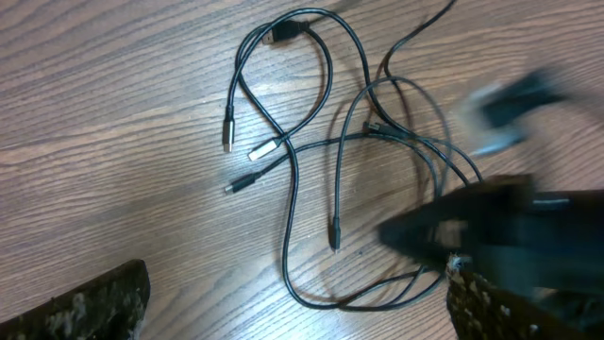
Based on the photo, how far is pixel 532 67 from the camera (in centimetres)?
39.3

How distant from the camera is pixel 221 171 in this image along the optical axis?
29.2cm

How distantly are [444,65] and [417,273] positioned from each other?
244mm

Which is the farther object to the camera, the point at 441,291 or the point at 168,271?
the point at 441,291

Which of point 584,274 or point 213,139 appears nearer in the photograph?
point 584,274

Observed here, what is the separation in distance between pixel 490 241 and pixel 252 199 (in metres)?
0.201

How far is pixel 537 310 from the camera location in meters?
0.067

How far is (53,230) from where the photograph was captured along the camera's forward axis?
0.840 ft

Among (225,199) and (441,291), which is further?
(441,291)

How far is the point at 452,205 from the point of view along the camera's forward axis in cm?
19.5

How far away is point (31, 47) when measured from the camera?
24.7 cm

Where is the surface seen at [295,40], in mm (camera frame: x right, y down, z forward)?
(-7, -130, 306)

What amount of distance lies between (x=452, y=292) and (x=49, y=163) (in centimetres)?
30.6

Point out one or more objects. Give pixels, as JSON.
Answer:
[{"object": "cables", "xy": [293, 188]}]

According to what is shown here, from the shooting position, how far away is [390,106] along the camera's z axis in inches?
13.32

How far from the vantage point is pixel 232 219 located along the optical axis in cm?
29.6

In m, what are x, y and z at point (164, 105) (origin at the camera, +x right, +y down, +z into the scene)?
(-0.125, -0.059, 0.276)

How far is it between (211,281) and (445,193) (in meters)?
0.278
